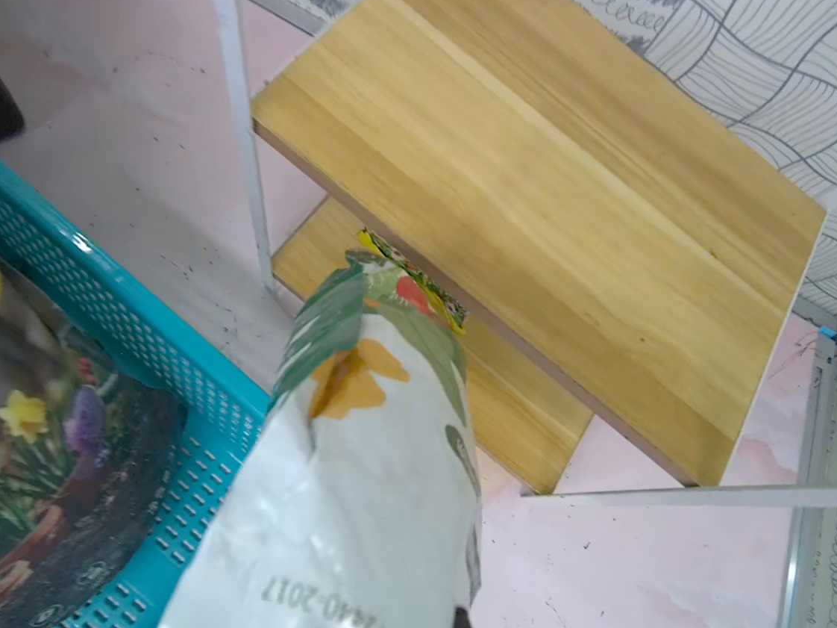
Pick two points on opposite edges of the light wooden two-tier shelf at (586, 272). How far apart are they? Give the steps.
Real span ≈ 29.4 cm
Edges: (313, 44), (748, 407)
Apparent span = √((748 − 313)² + (407 − 44)²) = 567 px
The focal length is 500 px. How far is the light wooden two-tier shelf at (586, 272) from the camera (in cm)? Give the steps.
Depth = focal length × real span ÷ apparent span = 500 × 29.4 ÷ 567 = 25.9 cm
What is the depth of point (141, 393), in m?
0.33
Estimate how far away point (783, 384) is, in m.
0.54
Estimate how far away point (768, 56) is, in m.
0.41
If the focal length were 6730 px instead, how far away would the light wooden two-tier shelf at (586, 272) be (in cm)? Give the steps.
Depth = focal length × real span ÷ apparent span = 6730 × 29.4 ÷ 567 = 349.0 cm
